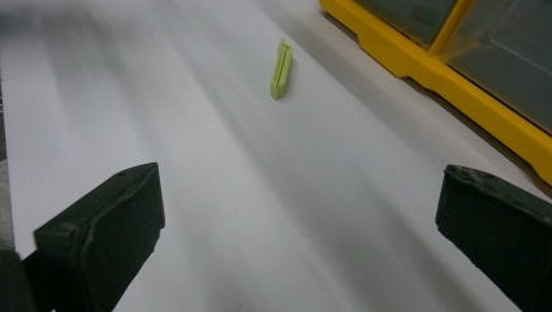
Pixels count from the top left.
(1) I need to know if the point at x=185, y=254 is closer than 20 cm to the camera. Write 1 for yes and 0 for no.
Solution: 1
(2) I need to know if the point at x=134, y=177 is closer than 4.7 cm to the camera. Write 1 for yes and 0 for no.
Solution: 0
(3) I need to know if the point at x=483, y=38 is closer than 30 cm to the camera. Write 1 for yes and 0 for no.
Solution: 1
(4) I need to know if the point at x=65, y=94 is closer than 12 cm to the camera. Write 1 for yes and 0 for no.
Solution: 0
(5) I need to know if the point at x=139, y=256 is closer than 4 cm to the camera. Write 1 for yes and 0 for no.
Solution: 0
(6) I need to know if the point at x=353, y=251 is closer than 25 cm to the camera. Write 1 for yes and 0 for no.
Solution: 1
